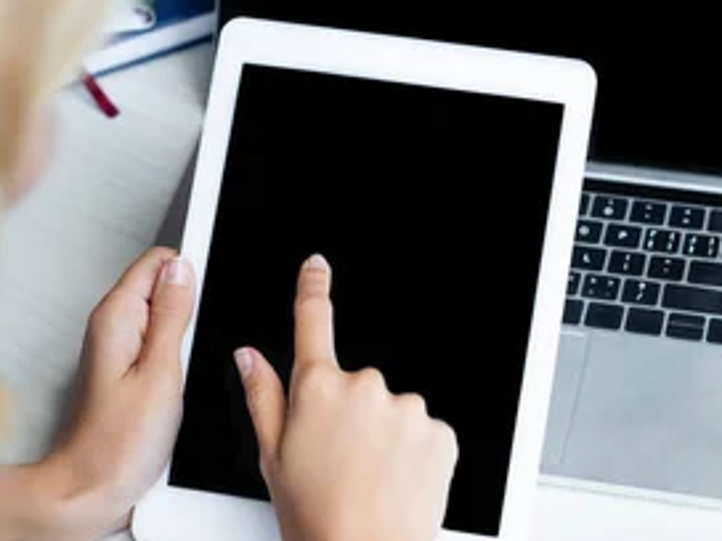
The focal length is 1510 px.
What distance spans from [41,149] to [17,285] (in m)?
0.31

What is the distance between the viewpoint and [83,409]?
80 centimetres

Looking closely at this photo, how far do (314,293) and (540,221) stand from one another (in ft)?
0.41

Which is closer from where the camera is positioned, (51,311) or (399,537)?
(399,537)

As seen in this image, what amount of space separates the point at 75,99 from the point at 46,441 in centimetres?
25

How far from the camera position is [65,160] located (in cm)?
95

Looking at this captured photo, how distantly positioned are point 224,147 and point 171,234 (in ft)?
0.25

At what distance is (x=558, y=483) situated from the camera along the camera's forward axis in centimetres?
80

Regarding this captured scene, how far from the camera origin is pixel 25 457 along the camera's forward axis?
2.73 ft

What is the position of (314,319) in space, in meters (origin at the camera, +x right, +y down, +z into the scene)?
(-0.02, 0.03, 0.79)

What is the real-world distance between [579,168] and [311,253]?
0.50 feet

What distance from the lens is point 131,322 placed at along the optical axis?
81 centimetres

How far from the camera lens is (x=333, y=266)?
0.81m

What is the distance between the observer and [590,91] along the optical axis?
82 cm

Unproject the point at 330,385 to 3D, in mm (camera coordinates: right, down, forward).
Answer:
(-16, 59, 777)

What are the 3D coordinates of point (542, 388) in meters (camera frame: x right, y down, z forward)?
(0.09, 0.06, 0.78)

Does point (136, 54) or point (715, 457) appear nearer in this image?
point (715, 457)

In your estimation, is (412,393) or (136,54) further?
(136,54)

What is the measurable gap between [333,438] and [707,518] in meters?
0.20

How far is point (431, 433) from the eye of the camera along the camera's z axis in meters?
0.76

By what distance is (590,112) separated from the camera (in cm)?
83
